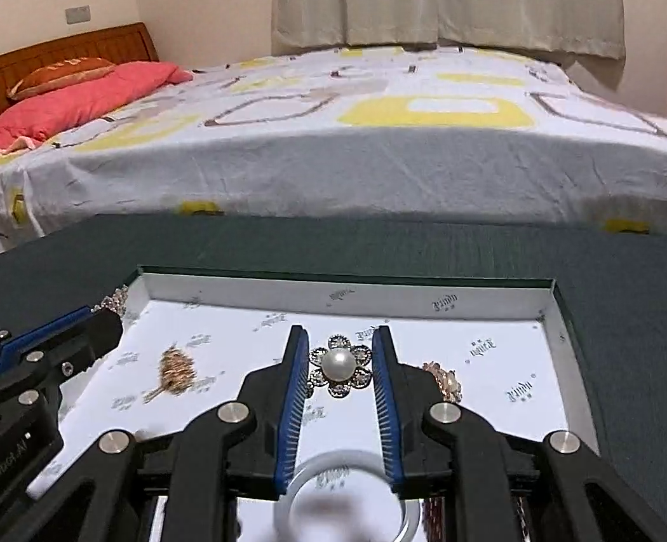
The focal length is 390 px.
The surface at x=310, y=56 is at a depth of 146.7 cm.
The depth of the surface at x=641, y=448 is 15.7 cm.
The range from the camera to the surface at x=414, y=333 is 25.8 cm.
